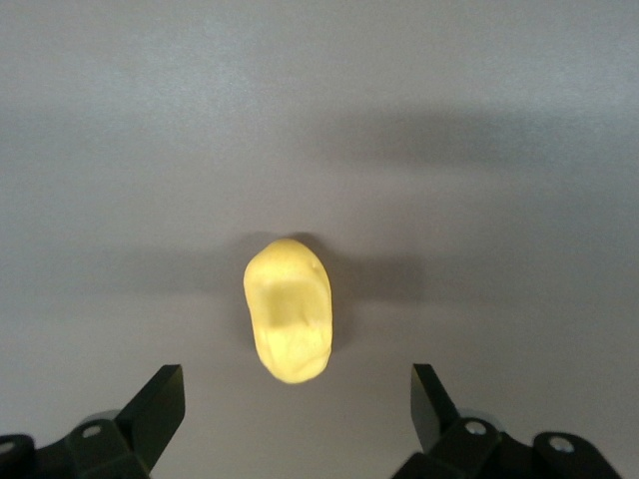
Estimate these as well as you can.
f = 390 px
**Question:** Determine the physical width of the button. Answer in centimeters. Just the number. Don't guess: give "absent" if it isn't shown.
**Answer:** absent

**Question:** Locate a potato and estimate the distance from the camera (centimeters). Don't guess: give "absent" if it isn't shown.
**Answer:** <289, 310>, 22.4 centimetres

